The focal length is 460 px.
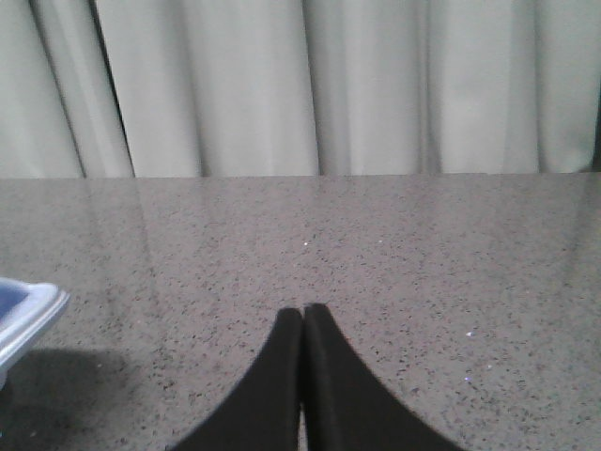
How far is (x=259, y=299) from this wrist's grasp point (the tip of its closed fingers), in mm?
252

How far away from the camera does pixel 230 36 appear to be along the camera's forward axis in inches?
23.21

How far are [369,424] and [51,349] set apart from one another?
317mm

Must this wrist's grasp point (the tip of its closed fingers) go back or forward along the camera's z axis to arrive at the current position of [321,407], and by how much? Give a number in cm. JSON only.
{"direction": "back", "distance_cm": 4.5}

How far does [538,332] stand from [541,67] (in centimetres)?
38.2

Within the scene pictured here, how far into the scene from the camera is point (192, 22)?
590mm

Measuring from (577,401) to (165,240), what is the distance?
1.206 feet

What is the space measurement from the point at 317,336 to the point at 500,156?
57.1cm

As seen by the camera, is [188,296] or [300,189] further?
[300,189]

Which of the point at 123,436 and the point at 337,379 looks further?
the point at 123,436

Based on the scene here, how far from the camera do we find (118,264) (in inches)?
16.65

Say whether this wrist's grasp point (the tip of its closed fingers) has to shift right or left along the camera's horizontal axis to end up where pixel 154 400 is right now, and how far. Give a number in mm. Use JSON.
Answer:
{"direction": "left", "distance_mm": 89}

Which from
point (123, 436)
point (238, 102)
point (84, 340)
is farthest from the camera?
point (238, 102)

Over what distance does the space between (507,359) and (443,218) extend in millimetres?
214

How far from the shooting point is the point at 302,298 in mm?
363

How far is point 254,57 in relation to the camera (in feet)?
1.90

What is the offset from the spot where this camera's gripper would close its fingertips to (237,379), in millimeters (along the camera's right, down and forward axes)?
(-42, 69, 169)

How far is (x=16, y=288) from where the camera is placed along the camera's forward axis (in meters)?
0.26

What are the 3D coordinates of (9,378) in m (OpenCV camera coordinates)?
(-0.187, 0.103, 0.294)

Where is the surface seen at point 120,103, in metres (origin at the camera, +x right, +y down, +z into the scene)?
(-0.240, -0.146, 0.606)

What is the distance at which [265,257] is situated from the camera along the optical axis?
424 millimetres

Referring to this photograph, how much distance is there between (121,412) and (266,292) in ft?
0.46

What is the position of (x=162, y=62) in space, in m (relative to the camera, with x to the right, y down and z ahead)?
(-0.177, -0.193, 0.581)

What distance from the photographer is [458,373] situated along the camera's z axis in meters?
0.28

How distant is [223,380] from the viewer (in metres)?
0.29

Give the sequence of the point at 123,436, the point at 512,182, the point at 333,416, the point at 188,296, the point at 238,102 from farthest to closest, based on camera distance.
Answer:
the point at 238,102, the point at 512,182, the point at 188,296, the point at 123,436, the point at 333,416
